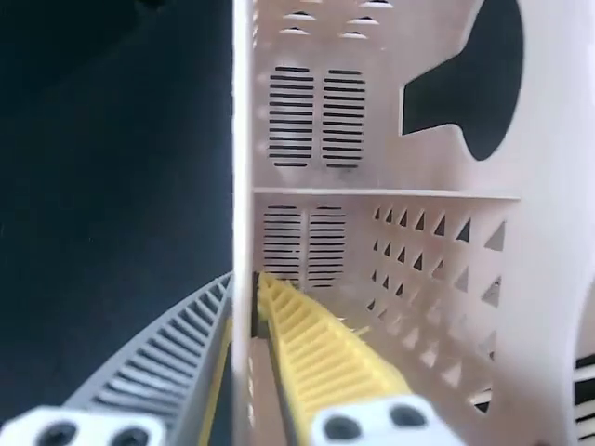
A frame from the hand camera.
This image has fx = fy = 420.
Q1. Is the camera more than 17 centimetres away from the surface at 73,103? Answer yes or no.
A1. yes

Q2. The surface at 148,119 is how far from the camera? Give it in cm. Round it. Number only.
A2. 28

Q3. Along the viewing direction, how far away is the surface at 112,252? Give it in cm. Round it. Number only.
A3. 28

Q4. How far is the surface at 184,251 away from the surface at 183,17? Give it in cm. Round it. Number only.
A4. 16

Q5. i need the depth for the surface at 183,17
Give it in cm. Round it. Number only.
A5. 28

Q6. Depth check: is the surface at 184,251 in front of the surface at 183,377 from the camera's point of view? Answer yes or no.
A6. no

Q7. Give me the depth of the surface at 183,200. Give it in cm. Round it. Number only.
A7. 27

